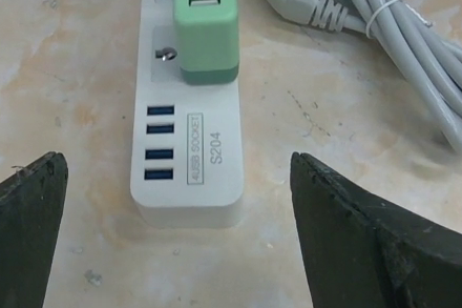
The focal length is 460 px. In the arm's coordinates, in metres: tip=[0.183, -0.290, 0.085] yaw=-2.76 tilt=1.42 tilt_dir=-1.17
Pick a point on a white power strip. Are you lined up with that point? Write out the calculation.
White power strip: at (186, 185)
Spot straight below the gripper: (192, 210)
Offset right in the image ≈ -0.001 m
Offset up in the image ≈ 0.010 m
Image right, in the arm's axes = (cos(yaw), sin(yaw)) = (cos(-2.76), sin(-2.76)) = (-0.928, -0.372)
Image up, in the arm's axes = (-sin(yaw), cos(yaw)) = (0.372, -0.928)
Move = offset right × image right + offset up × image up = -0.001 × (-0.928, -0.372) + 0.010 × (0.372, -0.928) = (0.005, -0.009) m
Goal = tip + move = (0.183, -0.290) + (0.005, -0.009) = (0.188, -0.299) m
Length of the move = √(0.005² + (-0.009)²) = 0.010 m
Lined up (within 0.02 m)? 0.010 < 0.02, so yes
